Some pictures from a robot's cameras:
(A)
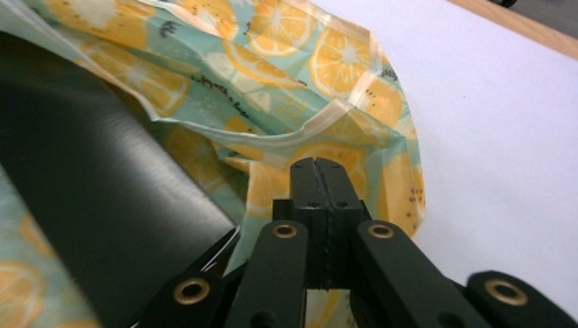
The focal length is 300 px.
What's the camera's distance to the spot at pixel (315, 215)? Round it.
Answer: 8 centimeters or so.
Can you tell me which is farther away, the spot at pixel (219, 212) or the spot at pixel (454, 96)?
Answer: Looks like the spot at pixel (454, 96).
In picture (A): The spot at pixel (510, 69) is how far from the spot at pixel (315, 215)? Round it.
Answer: Looks like 25 centimeters.
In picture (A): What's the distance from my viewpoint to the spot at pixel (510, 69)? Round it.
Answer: Somewhere near 24 centimeters.
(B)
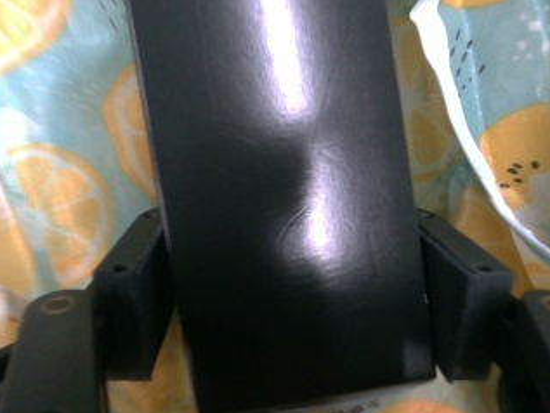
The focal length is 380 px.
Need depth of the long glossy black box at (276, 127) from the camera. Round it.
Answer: Maybe 7 centimeters.
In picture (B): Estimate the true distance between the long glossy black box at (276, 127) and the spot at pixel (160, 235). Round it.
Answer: Estimated: 3 centimeters.
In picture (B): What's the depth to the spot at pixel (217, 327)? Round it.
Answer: Around 7 centimeters.
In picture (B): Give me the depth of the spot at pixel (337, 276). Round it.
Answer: Its depth is about 8 centimeters.
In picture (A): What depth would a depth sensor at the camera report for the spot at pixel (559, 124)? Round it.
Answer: The camera is 21 centimeters from the spot at pixel (559, 124).
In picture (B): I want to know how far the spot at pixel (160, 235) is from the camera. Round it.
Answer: Close to 8 centimeters.
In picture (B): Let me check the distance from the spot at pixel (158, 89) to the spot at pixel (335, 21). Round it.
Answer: I get 4 centimeters.
